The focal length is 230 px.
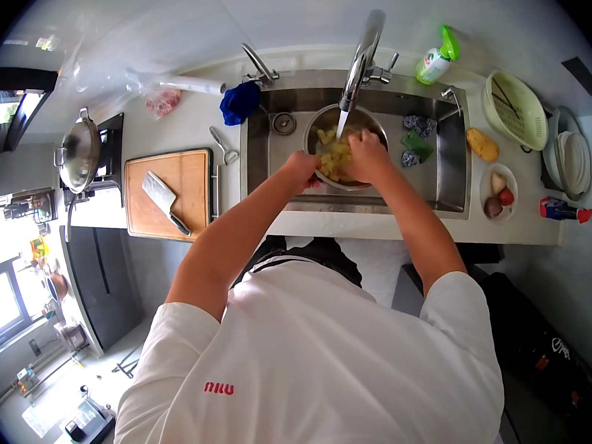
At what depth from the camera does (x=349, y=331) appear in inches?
9.35

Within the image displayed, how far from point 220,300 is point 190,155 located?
542 mm

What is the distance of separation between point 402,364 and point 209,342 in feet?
0.68

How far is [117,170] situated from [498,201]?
145.6 centimetres

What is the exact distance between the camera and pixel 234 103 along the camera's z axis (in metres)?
0.59

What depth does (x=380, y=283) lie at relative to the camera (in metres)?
1.38

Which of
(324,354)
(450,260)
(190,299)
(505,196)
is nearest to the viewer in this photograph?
(324,354)

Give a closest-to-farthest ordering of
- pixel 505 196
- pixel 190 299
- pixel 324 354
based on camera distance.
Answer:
pixel 324 354, pixel 190 299, pixel 505 196

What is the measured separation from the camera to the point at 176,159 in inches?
26.67

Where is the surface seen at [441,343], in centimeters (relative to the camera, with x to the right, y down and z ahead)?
(16.6, 13.6, 19.1)

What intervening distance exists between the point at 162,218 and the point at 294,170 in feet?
1.81

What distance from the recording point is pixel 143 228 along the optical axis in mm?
751

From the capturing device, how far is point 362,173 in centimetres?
47.9

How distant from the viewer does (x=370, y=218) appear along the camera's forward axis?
0.65 meters

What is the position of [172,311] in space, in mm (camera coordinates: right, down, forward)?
(-152, 108, 235)

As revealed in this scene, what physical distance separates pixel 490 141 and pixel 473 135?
62 mm

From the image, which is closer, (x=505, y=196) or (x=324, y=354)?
(x=324, y=354)

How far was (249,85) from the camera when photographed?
59.2 cm

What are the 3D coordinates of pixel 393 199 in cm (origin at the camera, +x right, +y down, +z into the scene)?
(18.9, -4.6, 41.2)

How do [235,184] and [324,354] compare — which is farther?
[235,184]

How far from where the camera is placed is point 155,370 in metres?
0.16

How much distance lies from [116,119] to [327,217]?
3.226ft
